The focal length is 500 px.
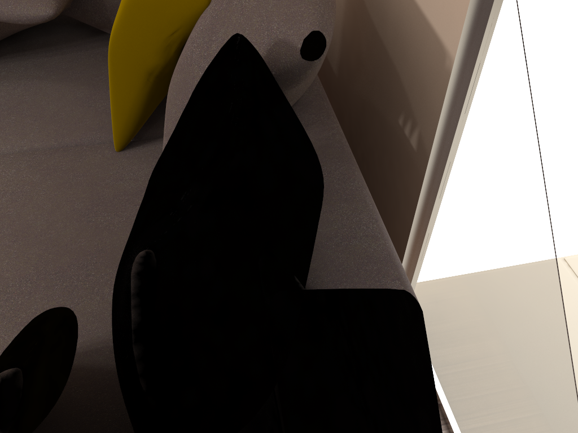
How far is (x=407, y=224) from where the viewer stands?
1439mm

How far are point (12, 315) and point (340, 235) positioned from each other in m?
0.70

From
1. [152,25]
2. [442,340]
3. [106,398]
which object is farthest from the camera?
[442,340]

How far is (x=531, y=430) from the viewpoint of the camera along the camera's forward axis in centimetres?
103

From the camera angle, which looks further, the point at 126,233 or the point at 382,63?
the point at 382,63

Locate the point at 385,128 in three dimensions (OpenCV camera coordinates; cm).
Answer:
(29, -26, 150)

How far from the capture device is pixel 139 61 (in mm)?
1321

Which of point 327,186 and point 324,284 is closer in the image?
point 324,284

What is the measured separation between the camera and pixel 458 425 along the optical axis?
4.57 feet

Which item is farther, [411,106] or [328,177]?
[411,106]

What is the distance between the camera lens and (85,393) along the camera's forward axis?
948 millimetres

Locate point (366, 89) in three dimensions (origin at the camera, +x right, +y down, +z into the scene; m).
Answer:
(0.25, -0.41, 1.62)

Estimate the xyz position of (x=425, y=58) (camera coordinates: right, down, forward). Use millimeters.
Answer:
(316, -367, 1161)

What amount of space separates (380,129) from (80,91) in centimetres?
97

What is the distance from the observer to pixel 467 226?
1.16 m

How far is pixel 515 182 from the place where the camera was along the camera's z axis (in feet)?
3.12

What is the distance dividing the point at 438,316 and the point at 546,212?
2.02ft

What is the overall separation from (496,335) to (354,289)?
375mm

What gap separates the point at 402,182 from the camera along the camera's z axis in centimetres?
143

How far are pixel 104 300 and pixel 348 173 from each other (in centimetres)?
59

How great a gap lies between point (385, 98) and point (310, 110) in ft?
1.10

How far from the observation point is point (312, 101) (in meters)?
1.25

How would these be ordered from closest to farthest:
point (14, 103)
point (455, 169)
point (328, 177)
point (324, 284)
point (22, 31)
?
1. point (324, 284)
2. point (328, 177)
3. point (455, 169)
4. point (14, 103)
5. point (22, 31)
